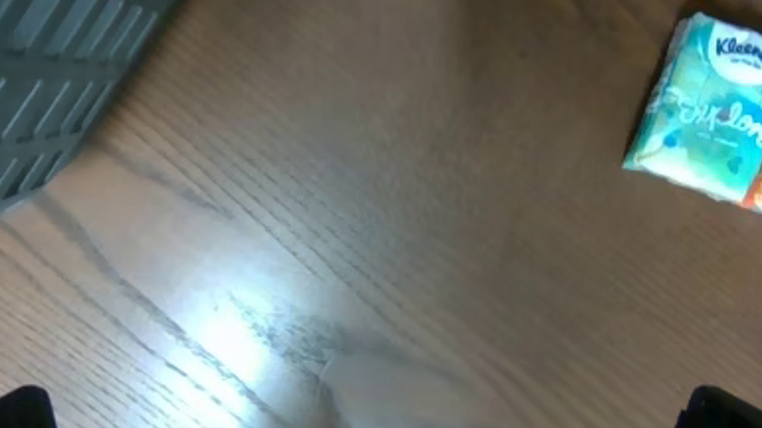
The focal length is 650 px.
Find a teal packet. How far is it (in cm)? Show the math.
Location: (733, 70)
Edge pixels: (687, 185), (743, 29)
Size in pixels = √((743 − 687)² + (185 − 29)²) = 166 px
Actual size ≈ 7.3 cm
Distance from the camera = focal length × actual size / size in pixels = 650 × 7.3 / 166 = 28.6 cm
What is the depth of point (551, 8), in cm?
31.3
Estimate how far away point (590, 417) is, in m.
0.332
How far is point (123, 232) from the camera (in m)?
0.339
